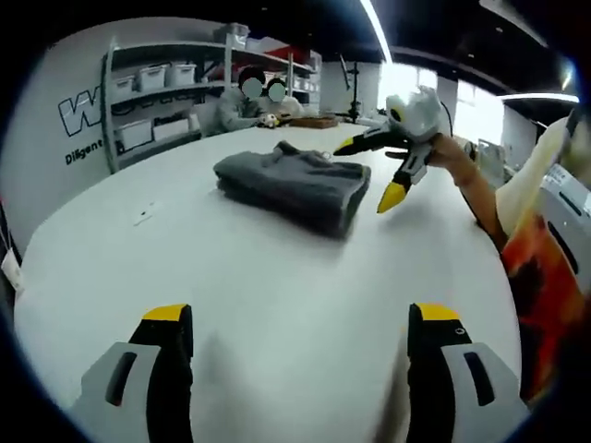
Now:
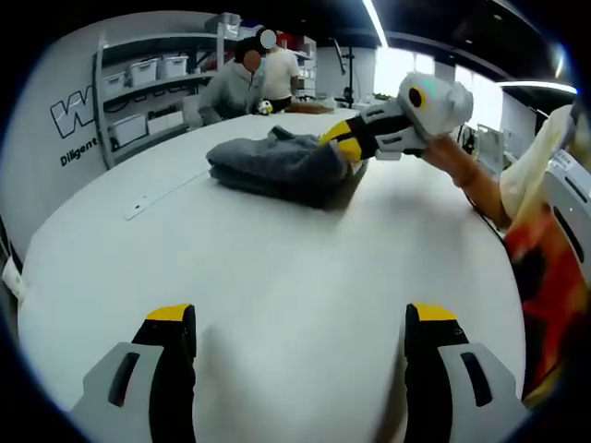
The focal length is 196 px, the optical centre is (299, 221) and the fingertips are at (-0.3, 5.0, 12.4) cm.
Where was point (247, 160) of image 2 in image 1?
[254, 173]
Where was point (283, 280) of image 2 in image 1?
[286, 290]
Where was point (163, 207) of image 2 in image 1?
[170, 215]
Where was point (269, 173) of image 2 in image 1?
[274, 187]
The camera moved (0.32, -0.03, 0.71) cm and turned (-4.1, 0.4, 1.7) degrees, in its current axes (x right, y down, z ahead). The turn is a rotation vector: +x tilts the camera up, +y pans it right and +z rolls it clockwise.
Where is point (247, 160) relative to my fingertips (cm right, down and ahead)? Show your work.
Match in image 1: (254, 173)
Lens distortion: small
Corrected for the turn = (254, 173) rotated by (4.1, -0.4, -1.7) degrees = (250, 159)
Shift in x = 250 - 247 = 3 px, too small to triangulate
Depth: about 27.6 cm
Right of the camera: about -7.7 cm
Down from the camera: about -9.2 cm
Offset = (right, down, depth) - fingertips = (-7.7, -9.2, 27.6) - (-0.3, 5.0, 12.4) = (-7.4, -14.2, 15.2) cm
If I closed now, would that point be between the fingertips? no
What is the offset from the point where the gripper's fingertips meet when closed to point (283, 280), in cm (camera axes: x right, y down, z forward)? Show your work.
Match in image 1: (286, 290)
Lens distortion: small
Corrected for the turn = (286, 290) rotated by (4.1, -0.4, -1.7) degrees = (287, 275)
Shift in y = 275 - 280 = -5 px, too small to triangulate
Depth: about 16.7 cm
Right of the camera: about -1.4 cm
Down from the camera: about 5.2 cm
Offset = (right, down, depth) - fingertips = (-1.4, 5.2, 16.7) - (-0.3, 5.0, 12.4) = (-1.1, 0.2, 4.3) cm
If I closed now, would that point be between the fingertips? no
